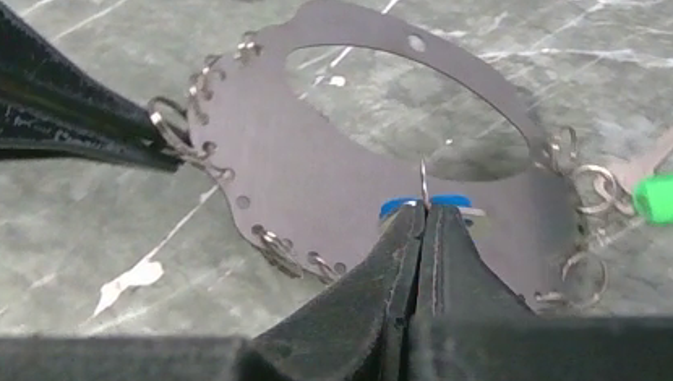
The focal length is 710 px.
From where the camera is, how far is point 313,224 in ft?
0.727

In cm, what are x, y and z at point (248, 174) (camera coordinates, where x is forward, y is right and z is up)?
(22.1, -2.5, 0.5)

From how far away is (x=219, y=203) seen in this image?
0.344 meters

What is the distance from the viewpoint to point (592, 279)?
286mm

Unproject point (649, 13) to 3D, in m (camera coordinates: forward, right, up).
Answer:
(0.332, 0.159, 0.090)

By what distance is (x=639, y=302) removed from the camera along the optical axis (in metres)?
0.278

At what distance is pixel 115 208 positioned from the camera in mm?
356

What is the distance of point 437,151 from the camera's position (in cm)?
32.8

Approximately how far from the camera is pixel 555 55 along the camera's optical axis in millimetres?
334

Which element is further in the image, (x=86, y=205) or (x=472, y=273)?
(x=86, y=205)

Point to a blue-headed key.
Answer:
(453, 200)

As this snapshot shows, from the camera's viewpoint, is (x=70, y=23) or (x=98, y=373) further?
(x=70, y=23)

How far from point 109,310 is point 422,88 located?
0.174 meters

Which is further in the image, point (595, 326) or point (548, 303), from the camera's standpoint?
point (548, 303)

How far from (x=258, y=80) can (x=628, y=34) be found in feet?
0.652

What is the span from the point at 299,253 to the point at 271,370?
174mm

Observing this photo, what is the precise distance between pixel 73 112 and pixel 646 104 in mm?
245

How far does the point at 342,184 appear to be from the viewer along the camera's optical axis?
0.761 feet
